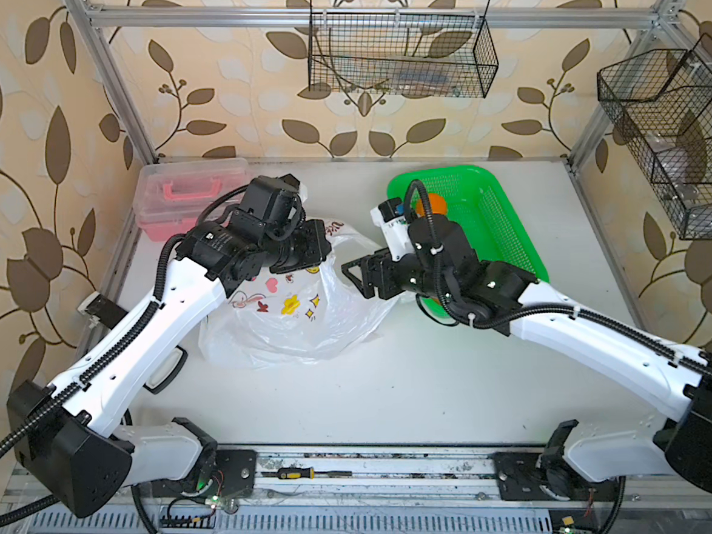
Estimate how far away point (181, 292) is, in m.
0.475
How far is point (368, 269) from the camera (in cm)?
67.1
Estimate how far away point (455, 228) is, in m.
0.569
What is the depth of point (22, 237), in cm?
78.1
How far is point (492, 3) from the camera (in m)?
0.915
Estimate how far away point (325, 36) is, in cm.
97.0
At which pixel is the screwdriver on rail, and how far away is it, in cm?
(287, 473), 74.5 cm
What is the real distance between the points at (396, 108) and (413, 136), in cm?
10.7
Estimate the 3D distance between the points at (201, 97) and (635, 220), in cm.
106.8
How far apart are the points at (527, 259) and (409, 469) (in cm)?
46.8
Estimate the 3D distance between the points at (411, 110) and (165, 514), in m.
0.976
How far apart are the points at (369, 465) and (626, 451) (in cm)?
39.8
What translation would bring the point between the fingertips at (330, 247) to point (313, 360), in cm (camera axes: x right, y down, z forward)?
-3.0, 20.0, 2.7
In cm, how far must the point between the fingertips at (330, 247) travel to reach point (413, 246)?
20.9
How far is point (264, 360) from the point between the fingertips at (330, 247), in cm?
23.6
